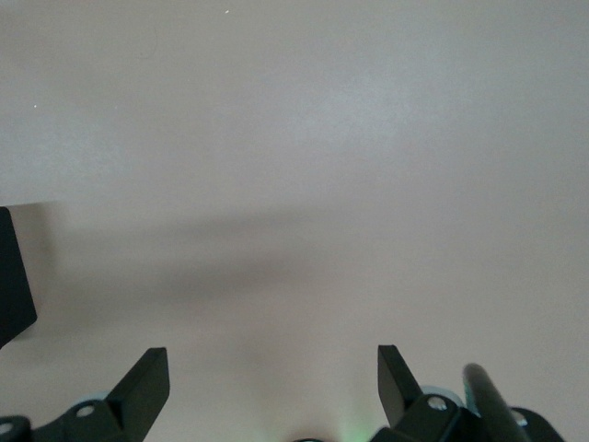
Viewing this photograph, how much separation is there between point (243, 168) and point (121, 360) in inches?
17.61

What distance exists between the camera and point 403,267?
2.057ft

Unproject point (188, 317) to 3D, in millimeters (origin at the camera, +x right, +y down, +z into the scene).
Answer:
(-203, 177, 663)

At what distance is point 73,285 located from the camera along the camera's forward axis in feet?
2.169

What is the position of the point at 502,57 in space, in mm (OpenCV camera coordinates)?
(323, -260, 555)

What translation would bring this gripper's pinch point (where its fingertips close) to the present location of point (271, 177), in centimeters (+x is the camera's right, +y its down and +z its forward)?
(-3.3, -13.7, 44.3)

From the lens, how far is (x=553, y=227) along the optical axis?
0.602 meters

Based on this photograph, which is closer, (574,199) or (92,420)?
(92,420)

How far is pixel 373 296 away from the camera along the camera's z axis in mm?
639

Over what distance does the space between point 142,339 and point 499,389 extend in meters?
0.682

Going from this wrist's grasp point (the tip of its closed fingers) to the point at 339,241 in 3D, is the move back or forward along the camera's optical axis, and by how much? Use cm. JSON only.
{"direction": "forward", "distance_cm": 45.9}

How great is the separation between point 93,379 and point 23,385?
0.475ft

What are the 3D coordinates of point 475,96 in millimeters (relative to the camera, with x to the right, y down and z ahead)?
(287, -203, 568)

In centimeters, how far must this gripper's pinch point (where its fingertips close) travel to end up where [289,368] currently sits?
55.5

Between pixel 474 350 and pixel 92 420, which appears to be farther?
pixel 474 350

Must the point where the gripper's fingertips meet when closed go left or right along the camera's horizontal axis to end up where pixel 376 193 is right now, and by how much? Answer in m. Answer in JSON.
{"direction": "right", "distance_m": 0.146}

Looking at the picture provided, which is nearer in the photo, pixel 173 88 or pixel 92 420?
pixel 92 420

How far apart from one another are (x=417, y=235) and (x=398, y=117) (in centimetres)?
20.1

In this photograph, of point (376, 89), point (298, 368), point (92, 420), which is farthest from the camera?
point (298, 368)

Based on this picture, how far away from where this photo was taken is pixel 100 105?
59.6 cm

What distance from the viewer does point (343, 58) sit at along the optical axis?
0.566 m

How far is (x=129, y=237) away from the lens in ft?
2.094

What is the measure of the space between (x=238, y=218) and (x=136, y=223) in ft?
0.606

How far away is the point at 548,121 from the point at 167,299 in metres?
0.720

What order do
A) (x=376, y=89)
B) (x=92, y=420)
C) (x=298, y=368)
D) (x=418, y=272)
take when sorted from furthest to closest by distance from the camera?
(x=298, y=368) → (x=418, y=272) → (x=376, y=89) → (x=92, y=420)

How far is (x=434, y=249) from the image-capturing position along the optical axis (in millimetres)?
618

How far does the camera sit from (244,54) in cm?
57.1
